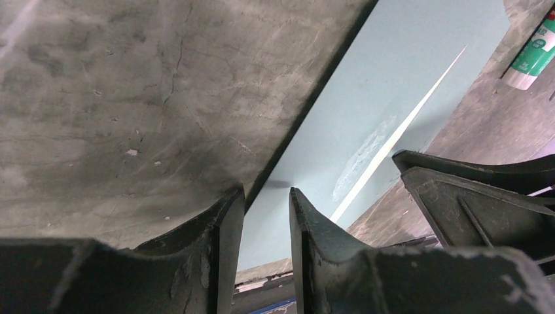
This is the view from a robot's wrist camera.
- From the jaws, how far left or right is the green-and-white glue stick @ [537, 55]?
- right by 7.9 inches
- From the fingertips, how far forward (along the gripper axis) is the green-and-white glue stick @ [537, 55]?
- 4.5 inches
